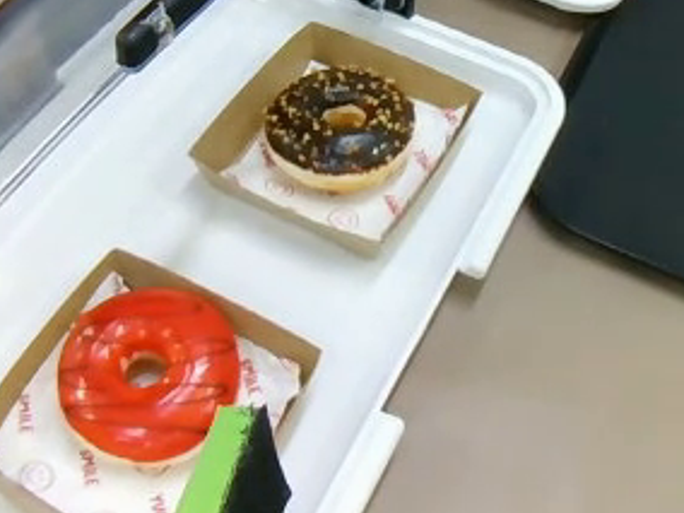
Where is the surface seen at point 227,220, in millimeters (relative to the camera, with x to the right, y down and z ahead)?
(-69, -21, 523)

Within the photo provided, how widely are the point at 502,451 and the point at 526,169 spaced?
7.11 inches

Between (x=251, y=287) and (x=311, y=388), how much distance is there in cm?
7.1

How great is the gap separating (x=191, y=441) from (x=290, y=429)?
2.14 inches

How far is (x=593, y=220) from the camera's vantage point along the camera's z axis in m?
0.538

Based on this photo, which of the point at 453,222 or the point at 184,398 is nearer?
the point at 184,398

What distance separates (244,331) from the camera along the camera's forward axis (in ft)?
1.513

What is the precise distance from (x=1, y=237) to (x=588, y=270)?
359 mm

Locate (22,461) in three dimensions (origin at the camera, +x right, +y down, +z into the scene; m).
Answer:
(-0.167, 0.108, 0.429)

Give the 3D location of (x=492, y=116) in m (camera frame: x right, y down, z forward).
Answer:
(0.100, -0.093, 0.573)

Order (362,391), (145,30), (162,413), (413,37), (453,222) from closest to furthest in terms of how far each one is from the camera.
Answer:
(145,30), (162,413), (362,391), (453,222), (413,37)

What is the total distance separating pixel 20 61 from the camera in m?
0.325

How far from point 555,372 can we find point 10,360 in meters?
0.303

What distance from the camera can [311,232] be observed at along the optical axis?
519 mm

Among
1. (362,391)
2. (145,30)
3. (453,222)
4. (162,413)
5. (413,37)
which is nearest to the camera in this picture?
(145,30)

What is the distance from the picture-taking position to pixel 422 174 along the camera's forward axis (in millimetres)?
536

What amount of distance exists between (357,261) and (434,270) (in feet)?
0.148

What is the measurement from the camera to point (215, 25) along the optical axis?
2.044ft

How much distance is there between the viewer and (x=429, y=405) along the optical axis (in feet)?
1.523

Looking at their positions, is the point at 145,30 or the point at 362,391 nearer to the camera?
the point at 145,30

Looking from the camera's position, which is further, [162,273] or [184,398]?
[162,273]

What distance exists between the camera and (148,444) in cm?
41.5

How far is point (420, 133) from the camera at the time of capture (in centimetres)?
55.1
